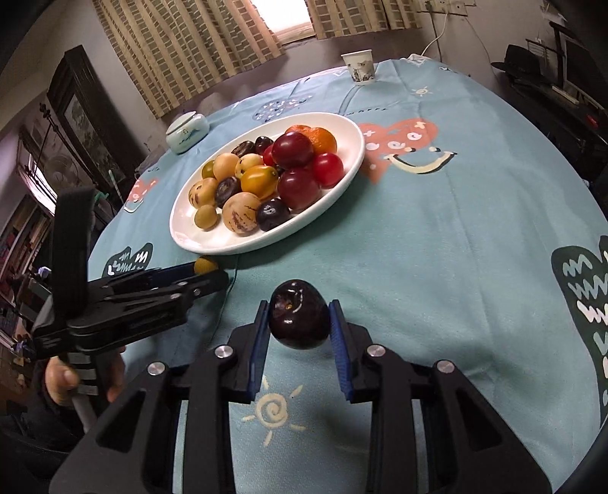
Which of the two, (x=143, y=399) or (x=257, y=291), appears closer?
(x=143, y=399)

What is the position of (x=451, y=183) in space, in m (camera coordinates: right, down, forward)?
(0.140, -0.061, 0.178)

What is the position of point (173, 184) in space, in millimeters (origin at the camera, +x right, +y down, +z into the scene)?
(-271, -137, 429)

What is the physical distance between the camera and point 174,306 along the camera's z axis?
129mm

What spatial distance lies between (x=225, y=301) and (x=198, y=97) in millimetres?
1390

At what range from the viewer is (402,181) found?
204 millimetres

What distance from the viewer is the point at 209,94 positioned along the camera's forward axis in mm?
1054

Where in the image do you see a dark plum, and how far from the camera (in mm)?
[298,320], 109 mm

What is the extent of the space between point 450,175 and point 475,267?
4.03 inches

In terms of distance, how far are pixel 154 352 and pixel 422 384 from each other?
0.23 m

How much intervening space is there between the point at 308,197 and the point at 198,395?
0.591 ft

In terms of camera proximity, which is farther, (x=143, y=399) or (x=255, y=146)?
(x=255, y=146)

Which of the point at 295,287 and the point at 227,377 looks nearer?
the point at 227,377

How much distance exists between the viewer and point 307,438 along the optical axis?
10.7cm

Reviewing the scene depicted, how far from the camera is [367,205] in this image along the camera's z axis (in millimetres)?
204

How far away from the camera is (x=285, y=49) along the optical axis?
83.3 centimetres

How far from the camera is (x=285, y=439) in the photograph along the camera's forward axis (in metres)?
0.11

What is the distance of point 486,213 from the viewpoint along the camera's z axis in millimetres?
147
